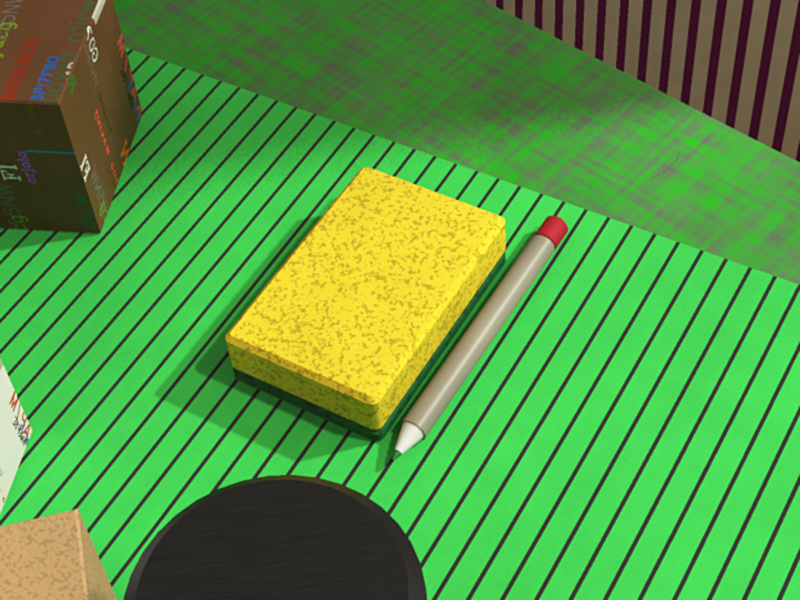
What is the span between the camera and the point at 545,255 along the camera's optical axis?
1.812 feet

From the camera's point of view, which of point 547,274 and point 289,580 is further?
point 547,274

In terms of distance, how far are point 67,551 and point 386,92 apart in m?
0.281

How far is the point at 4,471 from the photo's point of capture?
50.2 centimetres

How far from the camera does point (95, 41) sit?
0.564 m

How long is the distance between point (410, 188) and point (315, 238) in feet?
0.139

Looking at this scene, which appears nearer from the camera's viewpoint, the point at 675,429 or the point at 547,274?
the point at 675,429

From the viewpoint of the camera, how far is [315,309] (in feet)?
1.705

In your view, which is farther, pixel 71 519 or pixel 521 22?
pixel 521 22

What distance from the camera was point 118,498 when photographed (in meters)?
0.503

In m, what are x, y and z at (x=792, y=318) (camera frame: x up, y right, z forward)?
(-0.007, 0.143, 0.535)

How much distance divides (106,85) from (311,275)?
0.404ft

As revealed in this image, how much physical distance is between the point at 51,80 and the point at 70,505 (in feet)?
0.510

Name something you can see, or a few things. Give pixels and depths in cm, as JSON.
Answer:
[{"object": "sponge", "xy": [368, 302], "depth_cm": 52.0}]

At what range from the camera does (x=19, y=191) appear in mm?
570

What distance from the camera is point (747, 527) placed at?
0.481 metres

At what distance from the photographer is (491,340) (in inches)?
20.90

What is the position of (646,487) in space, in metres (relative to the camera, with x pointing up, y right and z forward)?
(-0.063, 0.083, 0.493)
